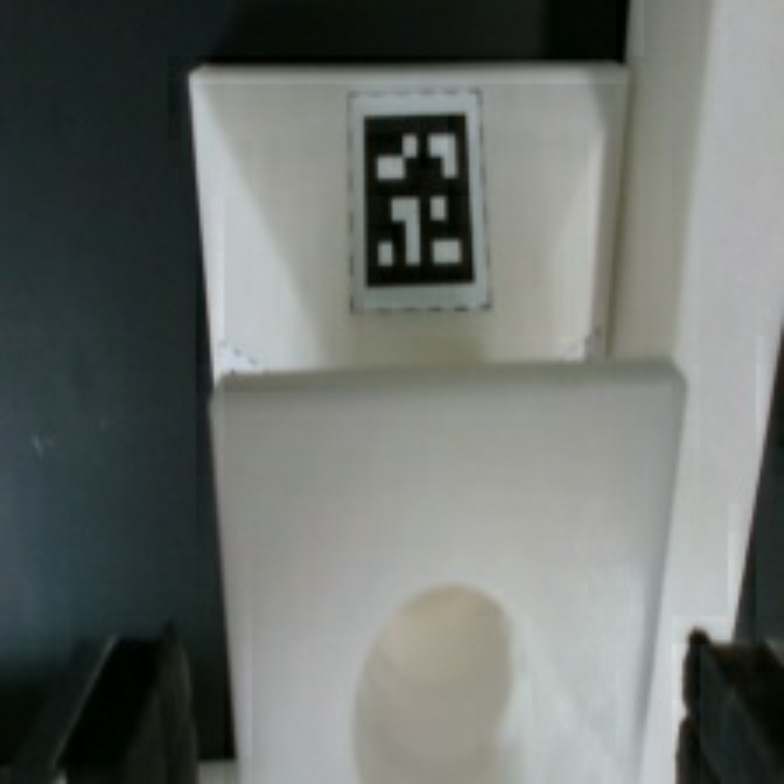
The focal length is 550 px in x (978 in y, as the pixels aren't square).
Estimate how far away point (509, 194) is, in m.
0.11
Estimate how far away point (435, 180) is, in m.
0.11
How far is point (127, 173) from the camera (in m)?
0.12
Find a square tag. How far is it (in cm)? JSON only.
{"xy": [418, 194], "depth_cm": 10.8}
